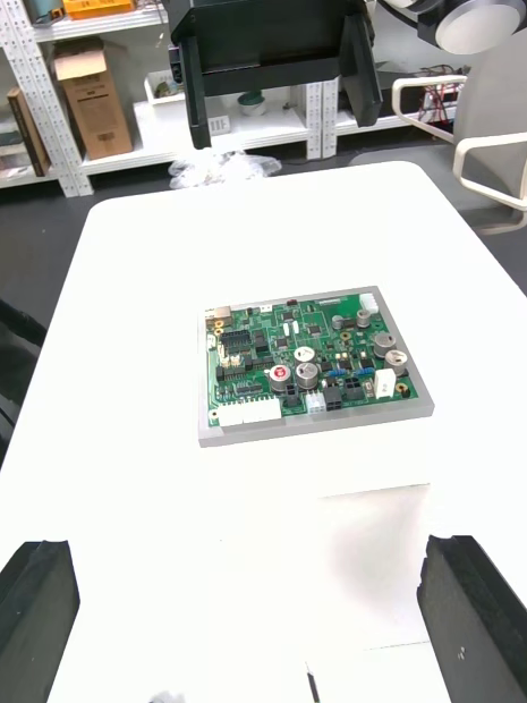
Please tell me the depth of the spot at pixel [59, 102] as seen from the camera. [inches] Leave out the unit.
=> 87
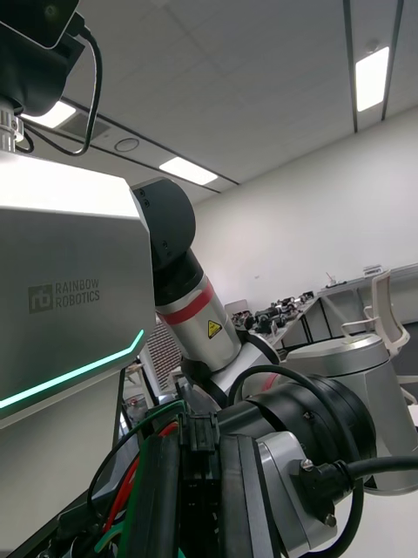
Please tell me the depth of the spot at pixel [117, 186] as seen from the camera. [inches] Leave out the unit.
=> 11
